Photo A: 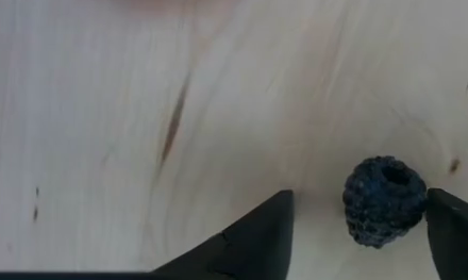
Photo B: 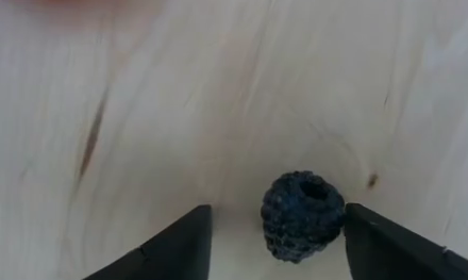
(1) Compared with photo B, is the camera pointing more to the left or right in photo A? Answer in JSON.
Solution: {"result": "left"}
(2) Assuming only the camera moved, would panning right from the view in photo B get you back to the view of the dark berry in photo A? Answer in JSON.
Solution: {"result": "no"}
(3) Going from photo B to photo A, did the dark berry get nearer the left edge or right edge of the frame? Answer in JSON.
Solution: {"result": "right edge"}
